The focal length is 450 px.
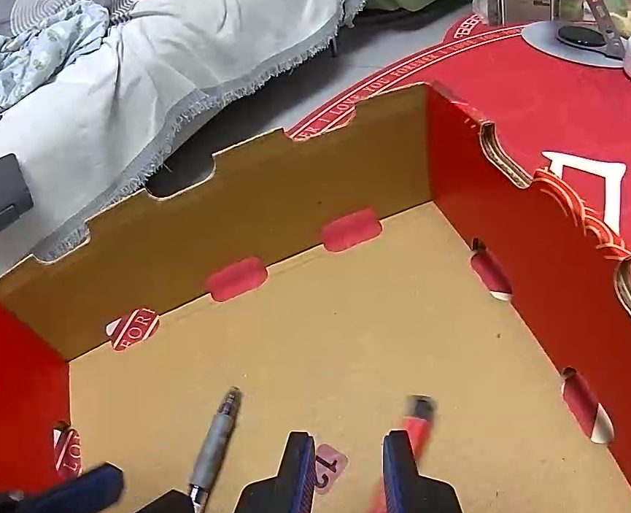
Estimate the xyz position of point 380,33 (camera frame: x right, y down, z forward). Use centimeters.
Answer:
(23.6, -89.3, 162.3)

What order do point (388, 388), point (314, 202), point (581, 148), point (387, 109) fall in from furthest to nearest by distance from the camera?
point (581, 148) → point (314, 202) → point (387, 109) → point (388, 388)

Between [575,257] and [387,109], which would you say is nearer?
[575,257]

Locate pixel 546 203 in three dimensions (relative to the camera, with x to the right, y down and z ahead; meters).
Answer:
(0.092, -0.024, 0.163)

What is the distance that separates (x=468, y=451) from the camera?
0.178 m

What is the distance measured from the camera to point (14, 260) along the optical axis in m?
0.717

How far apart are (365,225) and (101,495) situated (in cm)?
21.2

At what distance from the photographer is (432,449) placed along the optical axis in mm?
184

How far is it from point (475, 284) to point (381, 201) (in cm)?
7.9

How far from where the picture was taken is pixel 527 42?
0.445 m

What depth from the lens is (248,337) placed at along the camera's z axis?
0.829 feet

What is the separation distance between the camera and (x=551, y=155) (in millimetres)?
303

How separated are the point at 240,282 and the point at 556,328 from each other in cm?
18.5

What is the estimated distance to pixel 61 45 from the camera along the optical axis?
2.714ft

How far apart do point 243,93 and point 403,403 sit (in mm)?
1038

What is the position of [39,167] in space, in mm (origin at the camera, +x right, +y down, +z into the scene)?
(-509, -184, 714)

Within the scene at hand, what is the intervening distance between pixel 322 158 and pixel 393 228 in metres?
0.068

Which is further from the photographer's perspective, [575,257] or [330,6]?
[330,6]

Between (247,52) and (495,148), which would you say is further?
(247,52)

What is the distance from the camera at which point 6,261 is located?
2.303 ft

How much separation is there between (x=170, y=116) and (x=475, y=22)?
0.651 metres

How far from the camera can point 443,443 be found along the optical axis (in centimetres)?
18.5

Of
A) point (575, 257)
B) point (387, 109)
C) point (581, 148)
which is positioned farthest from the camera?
point (581, 148)
